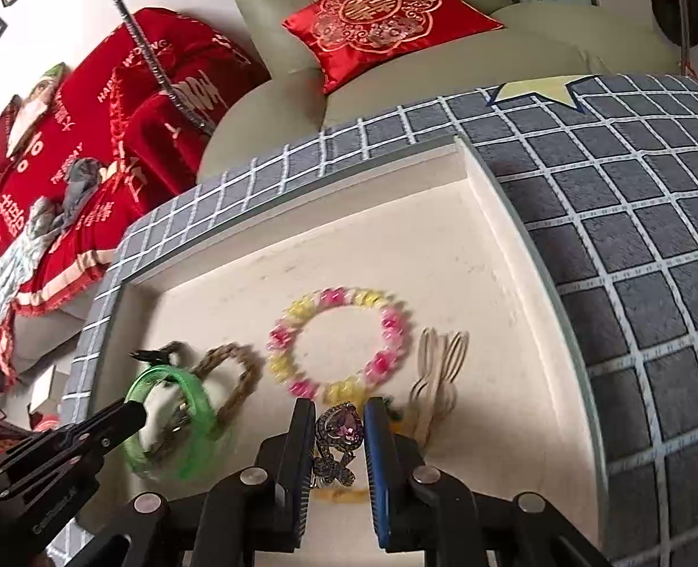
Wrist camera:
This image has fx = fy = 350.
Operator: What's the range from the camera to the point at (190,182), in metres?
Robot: approx. 0.771m
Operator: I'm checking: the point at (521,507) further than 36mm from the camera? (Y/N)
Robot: Y
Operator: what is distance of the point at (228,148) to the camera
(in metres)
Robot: approx. 0.563m
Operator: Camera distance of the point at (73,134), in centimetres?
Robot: approx. 109.6cm
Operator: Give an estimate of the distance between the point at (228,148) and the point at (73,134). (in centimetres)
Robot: approx. 122.9cm
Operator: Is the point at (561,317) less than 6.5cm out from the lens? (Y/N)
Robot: N
